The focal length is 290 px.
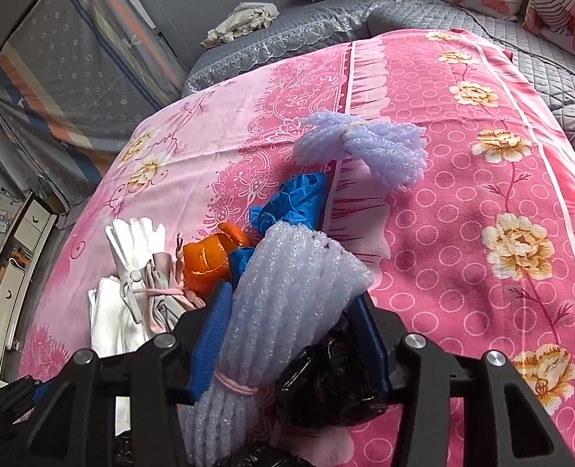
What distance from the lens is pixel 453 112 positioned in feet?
0.674

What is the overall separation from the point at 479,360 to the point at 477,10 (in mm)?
1174

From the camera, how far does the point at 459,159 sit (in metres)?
0.179

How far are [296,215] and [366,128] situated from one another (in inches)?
3.07

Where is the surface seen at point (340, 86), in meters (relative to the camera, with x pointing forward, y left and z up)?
(0.306, -0.063, 0.175)

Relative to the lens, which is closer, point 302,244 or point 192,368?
point 192,368

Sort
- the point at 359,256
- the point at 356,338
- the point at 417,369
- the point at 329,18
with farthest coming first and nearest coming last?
1. the point at 329,18
2. the point at 359,256
3. the point at 356,338
4. the point at 417,369

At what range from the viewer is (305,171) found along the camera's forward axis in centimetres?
25.3

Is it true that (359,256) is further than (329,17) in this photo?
No

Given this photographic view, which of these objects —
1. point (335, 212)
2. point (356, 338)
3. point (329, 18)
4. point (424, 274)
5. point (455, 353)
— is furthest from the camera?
point (329, 18)

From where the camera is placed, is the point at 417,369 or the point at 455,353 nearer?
the point at 417,369

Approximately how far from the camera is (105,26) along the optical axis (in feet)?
3.769

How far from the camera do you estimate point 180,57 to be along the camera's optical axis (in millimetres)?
1860

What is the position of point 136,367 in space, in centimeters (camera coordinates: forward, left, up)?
(6.4, 4.1, -3.7)

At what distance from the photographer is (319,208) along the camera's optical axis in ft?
0.662

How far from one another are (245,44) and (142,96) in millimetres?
863

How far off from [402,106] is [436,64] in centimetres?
9.6

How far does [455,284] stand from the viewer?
0.142 m

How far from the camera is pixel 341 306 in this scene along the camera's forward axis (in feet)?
0.326

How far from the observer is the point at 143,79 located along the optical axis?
1.495 metres

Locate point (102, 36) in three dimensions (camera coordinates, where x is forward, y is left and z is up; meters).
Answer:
(1.194, 1.179, 1.206)

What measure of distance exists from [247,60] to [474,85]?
3.828ft

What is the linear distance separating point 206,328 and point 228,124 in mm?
340
